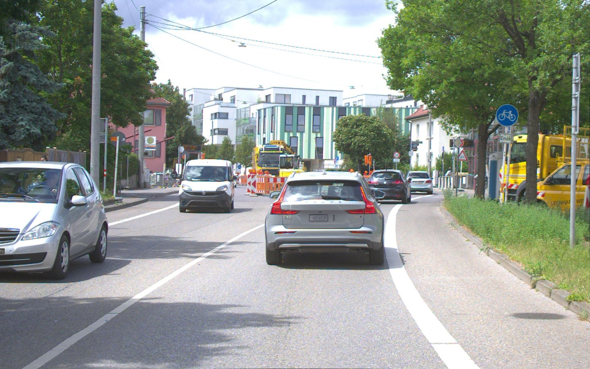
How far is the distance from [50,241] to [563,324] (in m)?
7.01

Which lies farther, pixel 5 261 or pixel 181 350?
pixel 5 261

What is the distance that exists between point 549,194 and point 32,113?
2266 cm

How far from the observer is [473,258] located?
18.1m

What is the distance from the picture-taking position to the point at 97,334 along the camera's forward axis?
31.5 ft

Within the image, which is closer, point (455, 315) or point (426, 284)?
point (455, 315)

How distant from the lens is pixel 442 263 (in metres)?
16.9

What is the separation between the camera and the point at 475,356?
28.4 feet

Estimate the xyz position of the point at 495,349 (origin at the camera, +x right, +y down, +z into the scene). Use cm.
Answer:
(173, 143, 901)

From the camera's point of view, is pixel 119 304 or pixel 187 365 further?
pixel 119 304

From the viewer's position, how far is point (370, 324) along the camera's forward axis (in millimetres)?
10458

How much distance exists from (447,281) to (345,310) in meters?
3.31

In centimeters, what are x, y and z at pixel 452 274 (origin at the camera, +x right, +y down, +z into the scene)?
(233, 136, 1535)

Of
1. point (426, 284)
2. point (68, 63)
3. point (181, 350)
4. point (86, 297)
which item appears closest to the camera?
point (181, 350)

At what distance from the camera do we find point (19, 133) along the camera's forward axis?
43.5 meters

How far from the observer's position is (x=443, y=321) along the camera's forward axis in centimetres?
1058

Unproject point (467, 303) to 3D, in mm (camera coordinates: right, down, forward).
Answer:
(2005, 1403, 12113)

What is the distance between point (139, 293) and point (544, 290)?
16.6 feet

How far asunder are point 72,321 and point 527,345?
14.4 feet

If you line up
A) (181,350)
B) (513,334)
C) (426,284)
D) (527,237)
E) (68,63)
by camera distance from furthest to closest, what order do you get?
(68,63), (527,237), (426,284), (513,334), (181,350)

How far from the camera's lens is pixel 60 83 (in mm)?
44508

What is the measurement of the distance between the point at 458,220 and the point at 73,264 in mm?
17208

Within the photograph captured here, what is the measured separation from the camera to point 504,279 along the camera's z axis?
14782 mm
